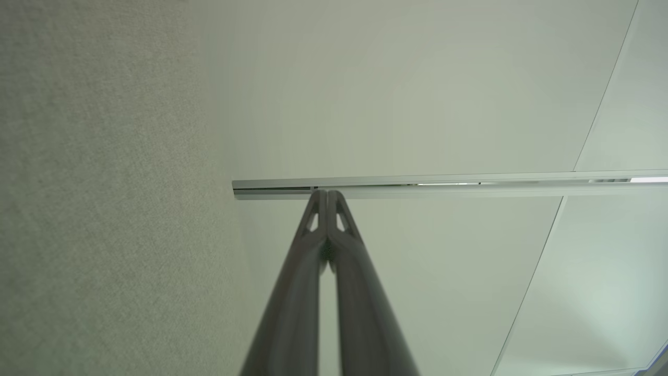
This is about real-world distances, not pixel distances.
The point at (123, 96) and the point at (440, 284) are 88.3 cm apart.
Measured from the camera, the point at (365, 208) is 71.7 cm away.
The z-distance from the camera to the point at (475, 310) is 84.8 cm.
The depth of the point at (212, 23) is 54.0 cm.
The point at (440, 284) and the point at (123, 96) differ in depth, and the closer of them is the point at (123, 96).
